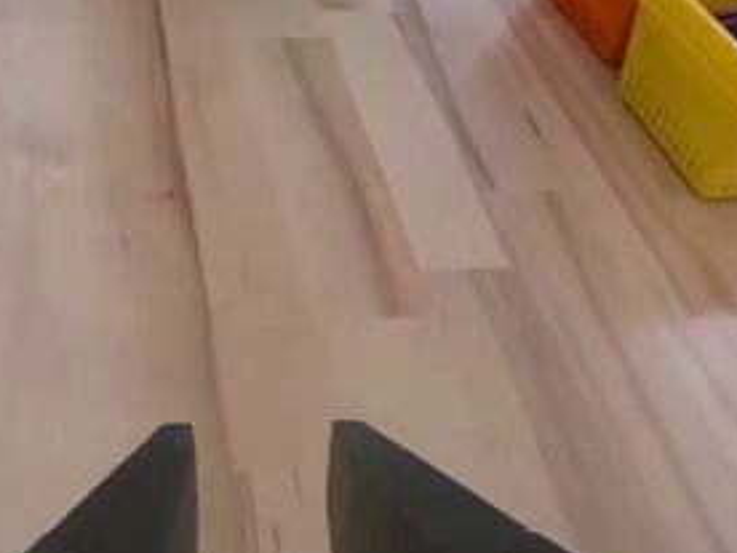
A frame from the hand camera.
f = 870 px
Query: What depth would a depth sensor at the camera report for the spot at (324, 52)? (in cm)
Result: Close to 47.9cm.
Query: Any idea how far the spot at (33, 348) is from the spot at (463, 68)? (in cm)
Result: Approximately 29.4cm.
Query: Which of the spot at (359, 543) and the spot at (17, 313) is at the front, depth-wise?
Result: The spot at (359, 543) is the nearer one.
Query: Find which of the spot at (33, 348) and the spot at (311, 134) lies farther from the camera.
Result: My answer is the spot at (311, 134).
